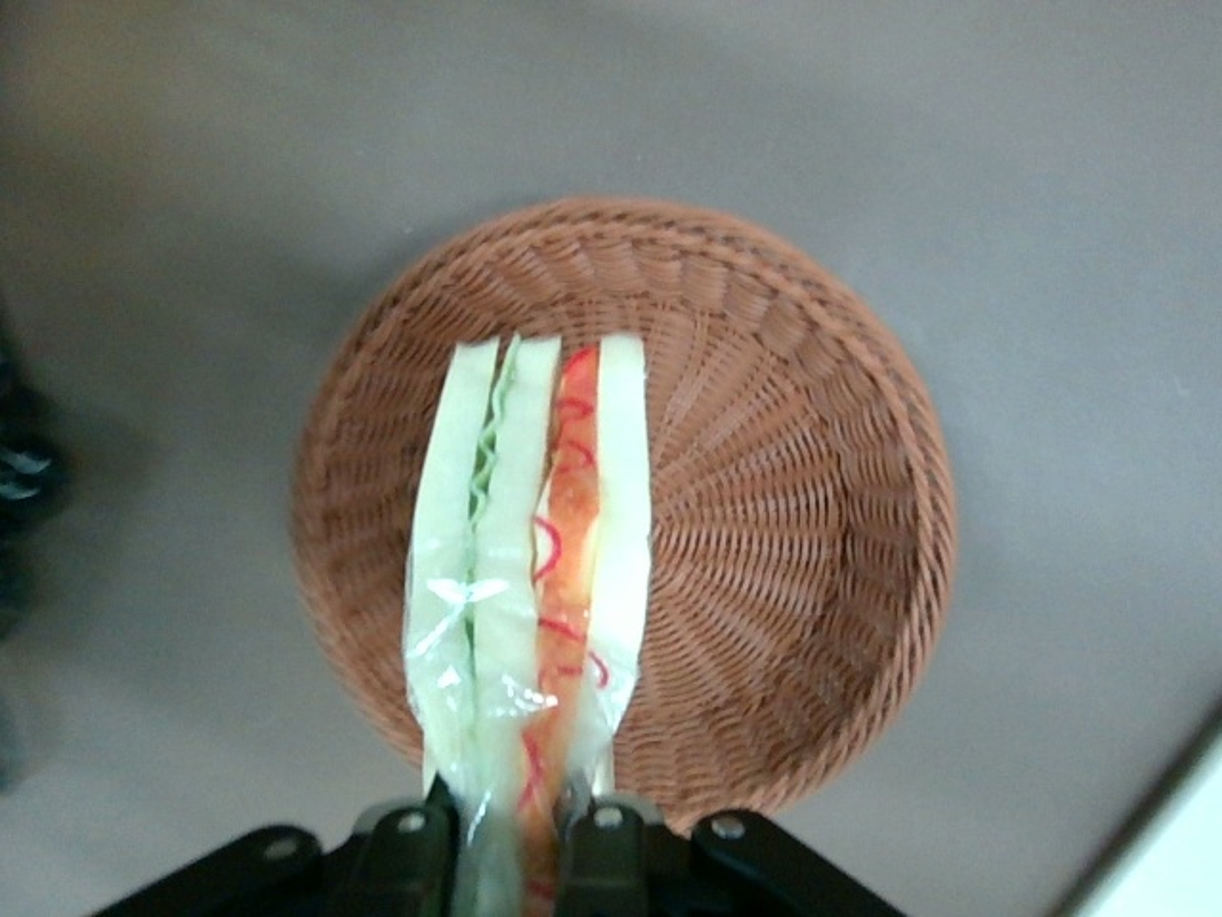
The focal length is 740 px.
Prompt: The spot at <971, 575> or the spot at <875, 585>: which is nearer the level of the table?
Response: the spot at <971, 575>

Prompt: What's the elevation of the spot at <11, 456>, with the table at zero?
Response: 29mm

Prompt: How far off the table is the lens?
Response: 362mm

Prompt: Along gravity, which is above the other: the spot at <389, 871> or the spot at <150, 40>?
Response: the spot at <389, 871>

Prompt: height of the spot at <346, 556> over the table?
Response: 38mm

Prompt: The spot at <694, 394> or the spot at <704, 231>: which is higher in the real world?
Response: the spot at <704, 231>

